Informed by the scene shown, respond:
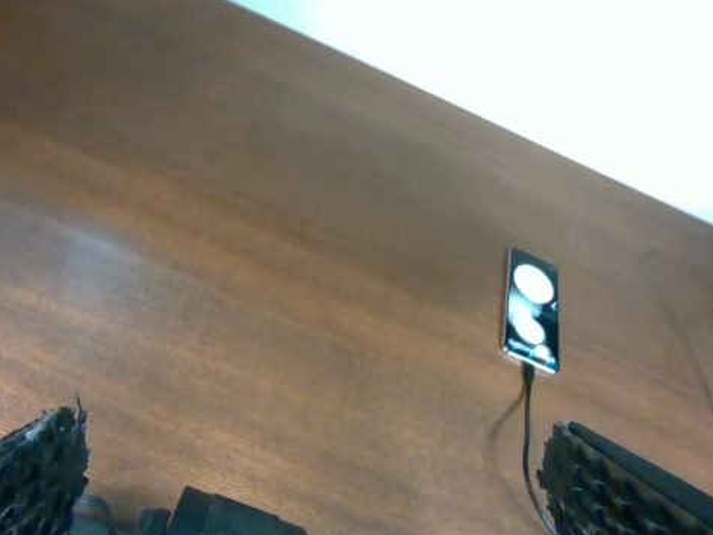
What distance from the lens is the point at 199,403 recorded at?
1.327ft

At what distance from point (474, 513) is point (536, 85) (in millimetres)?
645

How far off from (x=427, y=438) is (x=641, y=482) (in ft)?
1.352

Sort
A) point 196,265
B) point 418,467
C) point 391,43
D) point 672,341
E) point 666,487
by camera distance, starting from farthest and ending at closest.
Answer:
point 391,43 > point 672,341 > point 196,265 > point 418,467 > point 666,487

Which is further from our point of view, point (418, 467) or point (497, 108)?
point (497, 108)

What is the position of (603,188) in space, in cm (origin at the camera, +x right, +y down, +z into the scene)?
(41.1, -13.2, 84.7)

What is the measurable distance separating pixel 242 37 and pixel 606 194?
636 millimetres

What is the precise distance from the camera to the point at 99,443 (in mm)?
360

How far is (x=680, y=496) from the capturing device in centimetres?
6.9

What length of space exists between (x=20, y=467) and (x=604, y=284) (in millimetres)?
742

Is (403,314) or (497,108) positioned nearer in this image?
(403,314)

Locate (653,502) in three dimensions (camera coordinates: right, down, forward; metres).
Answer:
(0.042, 0.033, 0.072)

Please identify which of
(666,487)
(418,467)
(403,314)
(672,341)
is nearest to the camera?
(666,487)

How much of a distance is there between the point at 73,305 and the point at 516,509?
43.9 centimetres

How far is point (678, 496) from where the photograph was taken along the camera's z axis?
0.069 metres

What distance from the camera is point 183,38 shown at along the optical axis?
26.47 inches

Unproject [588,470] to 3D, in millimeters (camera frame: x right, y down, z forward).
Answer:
(40, 36, 88)

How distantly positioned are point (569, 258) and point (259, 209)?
1.435ft

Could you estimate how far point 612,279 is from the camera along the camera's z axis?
71.1 centimetres

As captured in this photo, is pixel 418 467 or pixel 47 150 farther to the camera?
pixel 47 150

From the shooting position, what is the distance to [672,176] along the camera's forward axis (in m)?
0.865

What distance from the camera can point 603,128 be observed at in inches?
32.61

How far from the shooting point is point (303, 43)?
30.40 inches
